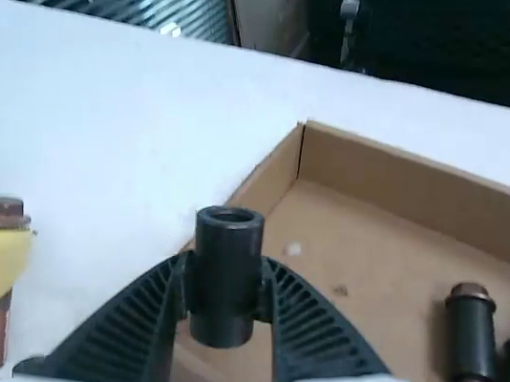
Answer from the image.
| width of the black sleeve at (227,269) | 1.9 cm. |
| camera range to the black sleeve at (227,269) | 11.7 cm. |
